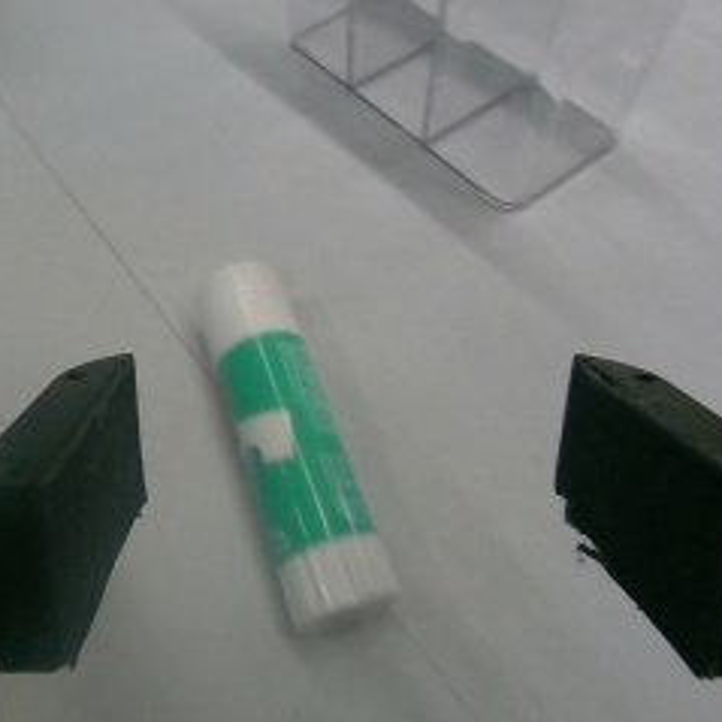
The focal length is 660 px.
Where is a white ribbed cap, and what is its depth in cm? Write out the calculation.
Location: (246, 309)
Edges: (203, 322), (282, 290)
Span in pixels = √((282 − 203)² + (322 − 290)²) = 85 px
Actual span ≈ 2.3 cm
Distance = focal length × actual span ÷ span in pixels = 660 × 2.3 ÷ 85 = 17.9 cm
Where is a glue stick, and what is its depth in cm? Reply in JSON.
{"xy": [339, 584], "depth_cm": 13.9}
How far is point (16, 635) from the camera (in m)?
0.07
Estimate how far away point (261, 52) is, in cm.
26.9
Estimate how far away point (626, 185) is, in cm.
22.2
